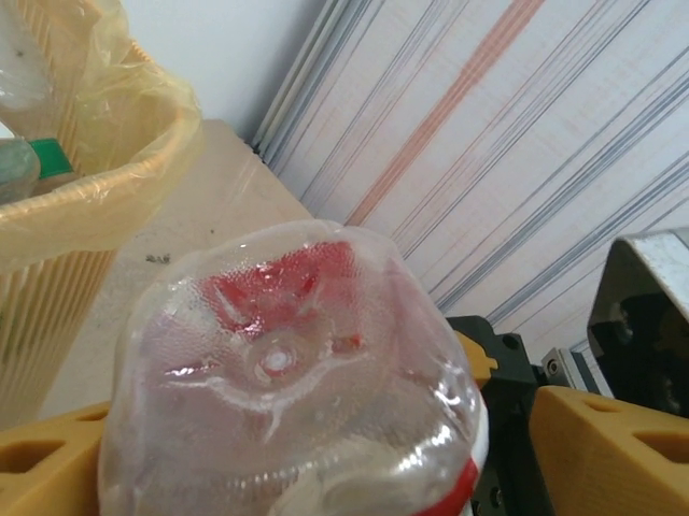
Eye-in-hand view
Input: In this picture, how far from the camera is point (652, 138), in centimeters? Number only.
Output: 53.7
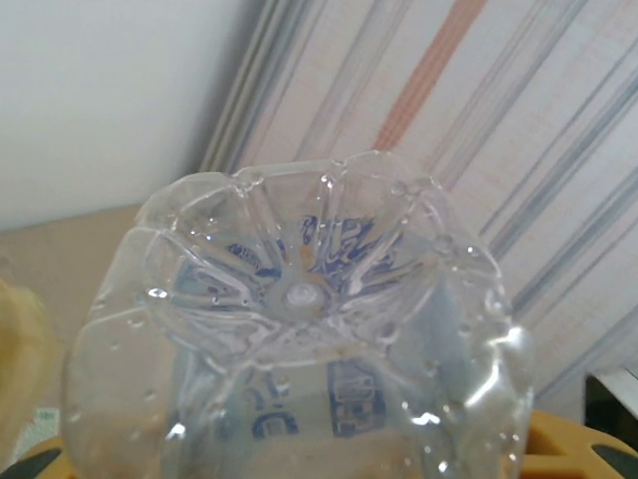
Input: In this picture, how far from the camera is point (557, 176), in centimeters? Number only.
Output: 55.1
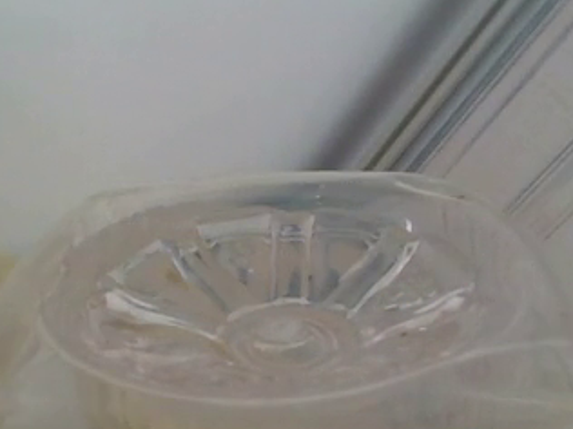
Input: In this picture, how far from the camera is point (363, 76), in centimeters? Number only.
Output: 76.2
